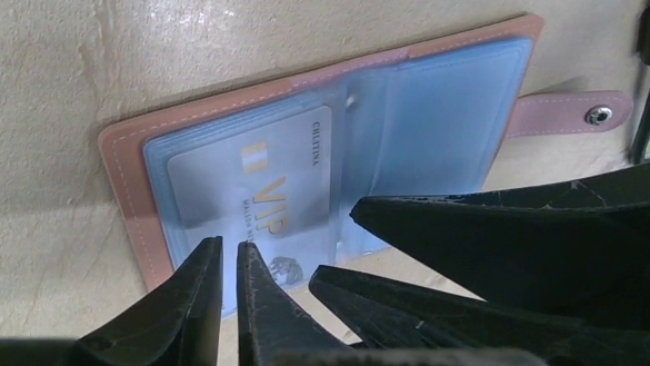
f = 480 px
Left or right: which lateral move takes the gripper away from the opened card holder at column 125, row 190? right
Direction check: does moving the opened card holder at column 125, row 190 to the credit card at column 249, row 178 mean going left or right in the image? right
